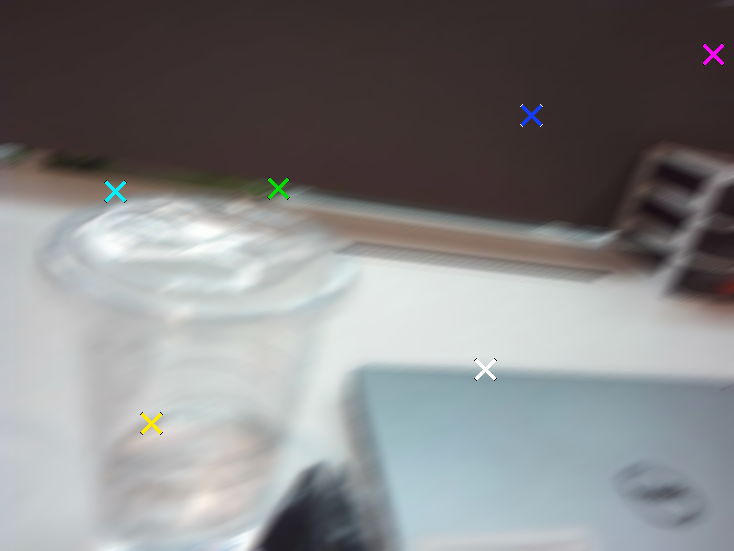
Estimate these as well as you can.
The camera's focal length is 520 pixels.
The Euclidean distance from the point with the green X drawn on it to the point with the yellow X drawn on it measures 0.450 metres.
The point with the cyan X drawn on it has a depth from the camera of 0.587 metres.
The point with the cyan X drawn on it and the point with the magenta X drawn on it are 0.750 metres apart.
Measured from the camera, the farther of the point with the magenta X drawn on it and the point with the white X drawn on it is the point with the magenta X drawn on it.
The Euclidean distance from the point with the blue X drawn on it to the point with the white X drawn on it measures 0.391 metres.
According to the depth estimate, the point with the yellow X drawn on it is 0.289 metres from the camera.
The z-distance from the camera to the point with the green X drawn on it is 0.693 metres.
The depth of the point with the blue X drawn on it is 0.664 metres.
